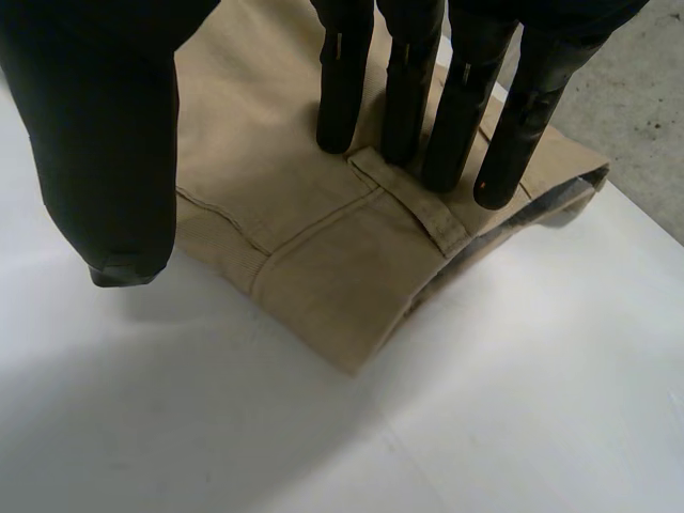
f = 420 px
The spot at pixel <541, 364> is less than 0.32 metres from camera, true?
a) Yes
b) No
a
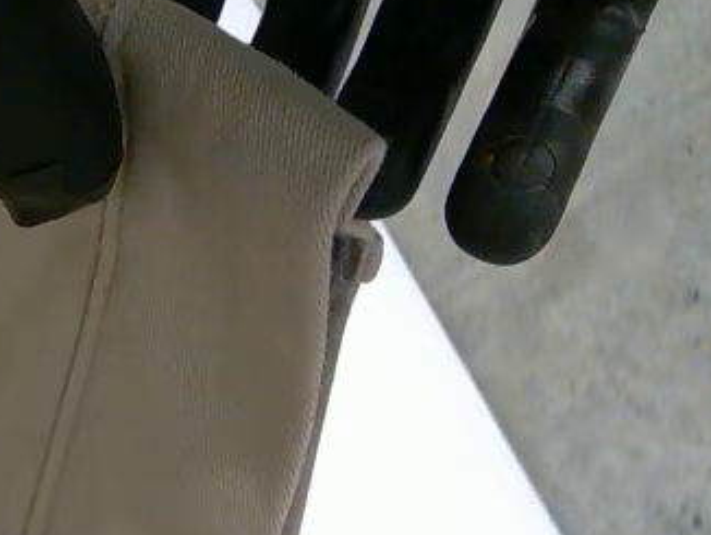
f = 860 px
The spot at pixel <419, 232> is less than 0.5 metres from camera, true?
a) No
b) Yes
a
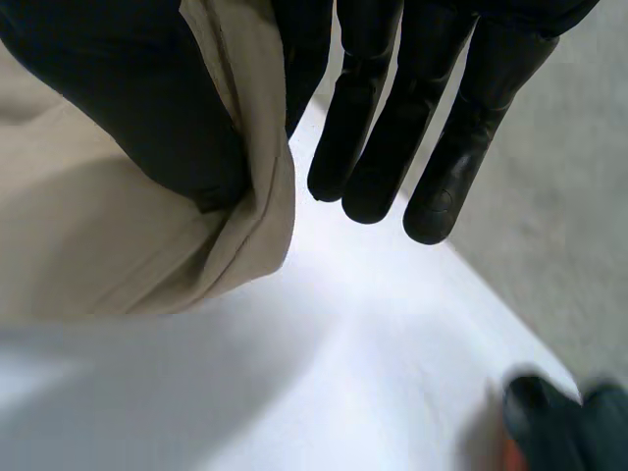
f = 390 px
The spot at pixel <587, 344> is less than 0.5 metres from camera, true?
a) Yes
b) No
b
